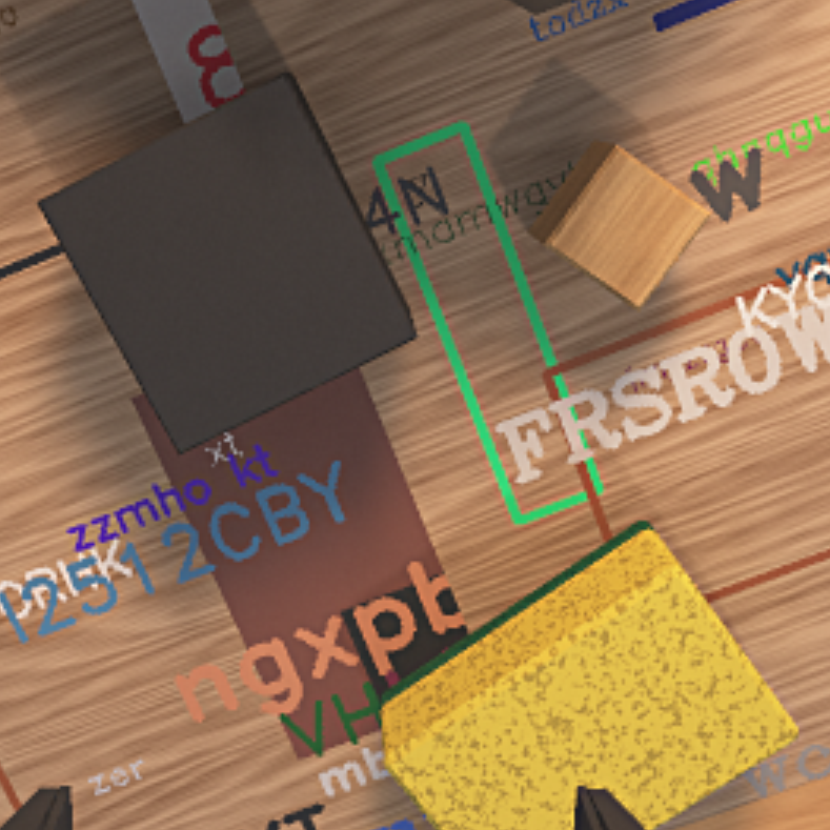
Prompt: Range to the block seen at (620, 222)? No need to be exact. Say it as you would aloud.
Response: Twenty-eight centimetres.

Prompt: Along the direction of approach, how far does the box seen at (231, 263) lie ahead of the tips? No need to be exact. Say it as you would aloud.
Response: Eleven centimetres.

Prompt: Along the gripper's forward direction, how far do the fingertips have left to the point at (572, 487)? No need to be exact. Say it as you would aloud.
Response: Sixteen centimetres.

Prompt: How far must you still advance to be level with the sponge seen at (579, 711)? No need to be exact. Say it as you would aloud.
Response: Twelve centimetres.

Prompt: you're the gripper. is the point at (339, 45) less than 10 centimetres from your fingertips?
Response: No.

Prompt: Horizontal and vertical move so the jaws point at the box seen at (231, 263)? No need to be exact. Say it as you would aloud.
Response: Left: two centimetres, up: seven centimetres.

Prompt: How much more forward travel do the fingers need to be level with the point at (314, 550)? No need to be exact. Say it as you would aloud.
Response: Sixteen centimetres.

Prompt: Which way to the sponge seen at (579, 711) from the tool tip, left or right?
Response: Right.

